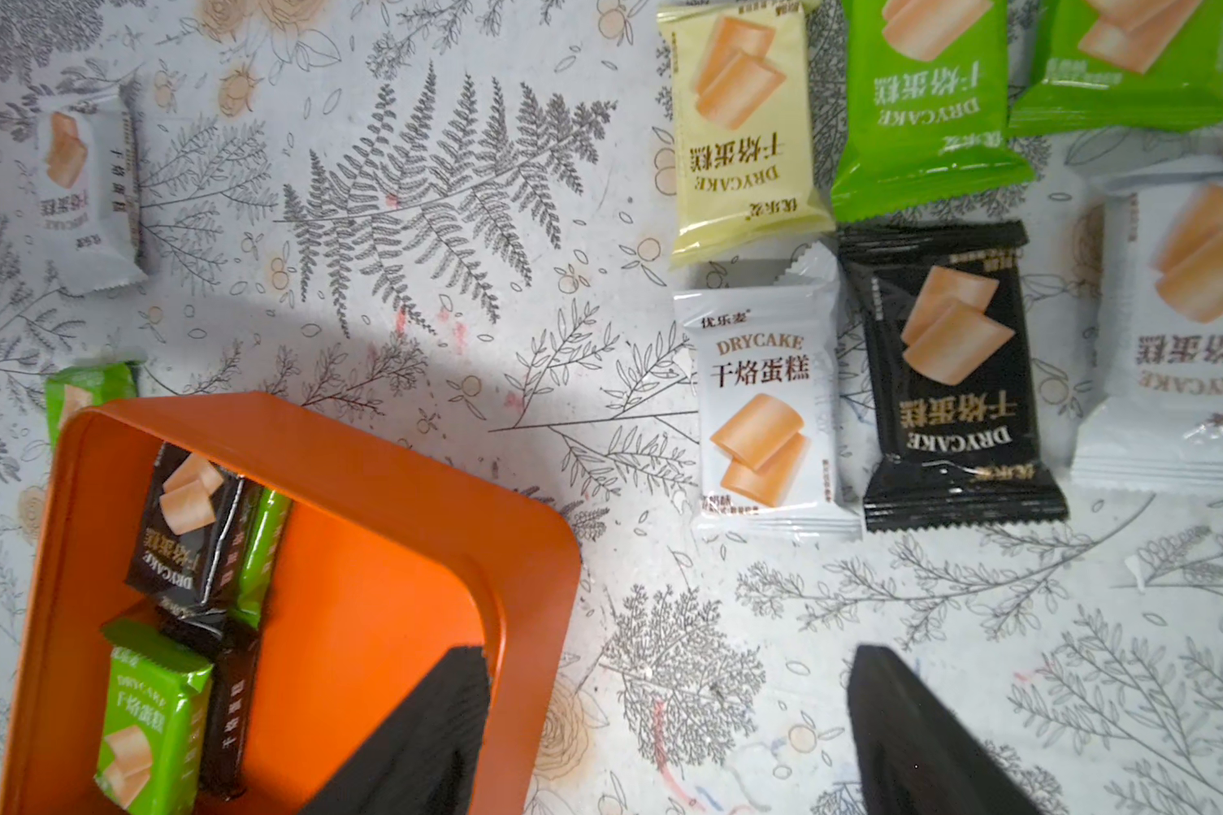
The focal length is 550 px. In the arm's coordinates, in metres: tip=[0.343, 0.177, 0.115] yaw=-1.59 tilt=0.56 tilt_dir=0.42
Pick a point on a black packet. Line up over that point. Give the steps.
Black packet: at (188, 518)
Spot straight below the gripper: (740, 540)
Offset right in the picture ≈ -0.215 m
Offset up in the picture ≈ -0.003 m
Picture right, in the arm's axes = (cos(yaw), sin(yaw)) = (cos(-1.59), sin(-1.59)) = (-0.019, -1.000)
Picture up, in the arm's axes = (-sin(yaw), cos(yaw)) = (1.000, -0.019)
Move = offset right × picture right + offset up × picture up = -0.215 × (-0.019, -1.000) + (-0.003) × (1.000, -0.019) = (0.001, 0.215) m
Target = tip + move = (0.343, 0.177) + (0.001, 0.215) = (0.344, 0.392) m
Length of the move = √(0.001² + 0.215²) = 0.215 m
Already lined up (within 0.02 m)? 0.215 ≥ 0.02, so no
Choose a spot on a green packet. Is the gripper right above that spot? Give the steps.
Green packet: at (150, 723)
Spot straight below the gripper: (740, 540)
Offset right in the picture ≈ -0.233 m
Offset up in the picture ≈ -0.080 m
Picture right, in the arm's axes = (cos(yaw), sin(yaw)) = (cos(-1.59), sin(-1.59)) = (-0.019, -1.000)
Picture up, in the arm's axes = (-sin(yaw), cos(yaw)) = (1.000, -0.019)
Move = offset right × picture right + offset up × picture up = -0.233 × (-0.019, -1.000) + (-0.080) × (1.000, -0.019) = (-0.076, 0.235) m
Target = tip + move = (0.343, 0.177) + (-0.076, 0.235) = (0.267, 0.412) m
Length of the move = √((-0.076)² + 0.235²) = 0.247 m
Lined up (within 0.02 m)? 0.247 ≥ 0.02, so no
